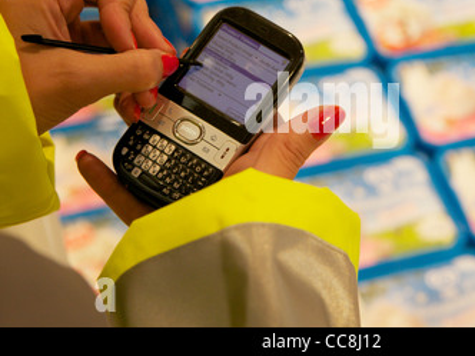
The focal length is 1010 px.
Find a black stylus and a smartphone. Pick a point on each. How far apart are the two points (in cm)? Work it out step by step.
Black stylus: pixel (87, 47), depth ~ 46.0 cm
Smartphone: pixel (209, 107), depth ~ 50.5 cm
Offset in the image plane ~ 5.7 cm
Depth offset = 50.5 - 46.0 = 4.5 cm
Distance = sqrt(offset in the image plane**2 + depth offset**2) = sqrt(5.7**2 + 4.5**2) = 7.3 cm
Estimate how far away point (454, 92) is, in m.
0.75
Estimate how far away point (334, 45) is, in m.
0.75
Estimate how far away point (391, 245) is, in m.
0.68
